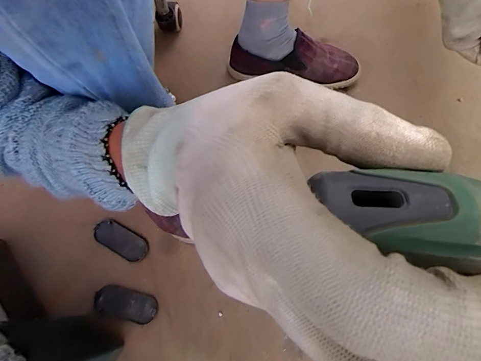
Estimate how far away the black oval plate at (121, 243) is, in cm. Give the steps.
Opposite edges: (96, 224), (146, 255)
True span ≈ 8.7 cm
Span in pixels = √((146 − 96)² + (255 − 224)²) = 59 px
Focal length ≈ 290 px
Depth = focal length × true span / span in pixels = 290 × 8.7 / 59 = 42.8 cm
